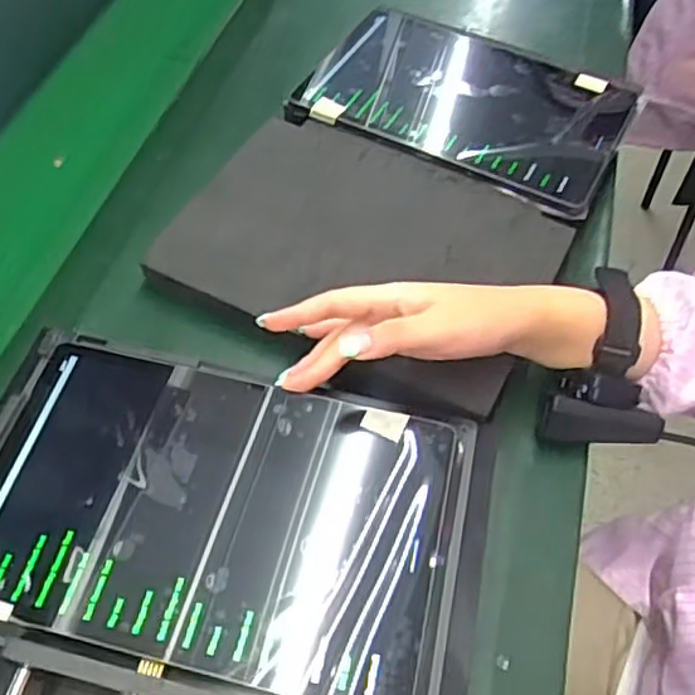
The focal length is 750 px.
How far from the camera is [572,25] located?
85.9 cm

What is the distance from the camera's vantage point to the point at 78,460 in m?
0.423

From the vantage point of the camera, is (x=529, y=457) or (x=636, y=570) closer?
(x=529, y=457)

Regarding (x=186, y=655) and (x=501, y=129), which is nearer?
(x=186, y=655)

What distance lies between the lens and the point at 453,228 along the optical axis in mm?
577

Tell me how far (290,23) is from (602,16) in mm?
353

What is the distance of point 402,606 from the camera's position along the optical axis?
1.262ft

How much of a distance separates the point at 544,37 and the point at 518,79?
214mm

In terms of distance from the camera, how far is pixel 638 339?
1.557 feet

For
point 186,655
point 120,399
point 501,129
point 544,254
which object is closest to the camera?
point 186,655

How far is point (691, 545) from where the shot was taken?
373 millimetres

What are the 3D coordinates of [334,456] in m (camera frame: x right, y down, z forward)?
(-0.008, 0.063, 0.434)

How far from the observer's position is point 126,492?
1.354 ft

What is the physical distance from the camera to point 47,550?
39.3 cm

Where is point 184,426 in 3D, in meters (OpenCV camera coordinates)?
(-0.097, 0.047, 0.439)

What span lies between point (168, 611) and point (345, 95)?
448 millimetres

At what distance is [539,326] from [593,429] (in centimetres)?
7.7

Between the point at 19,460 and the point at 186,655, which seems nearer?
the point at 186,655

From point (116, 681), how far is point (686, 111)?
1.212m

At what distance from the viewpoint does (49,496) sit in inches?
16.07

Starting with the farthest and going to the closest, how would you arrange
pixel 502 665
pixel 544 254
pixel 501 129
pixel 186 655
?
pixel 501 129 → pixel 544 254 → pixel 502 665 → pixel 186 655

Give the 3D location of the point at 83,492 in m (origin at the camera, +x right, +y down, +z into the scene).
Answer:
(-0.147, 0.081, 0.411)

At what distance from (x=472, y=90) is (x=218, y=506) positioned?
0.443 meters
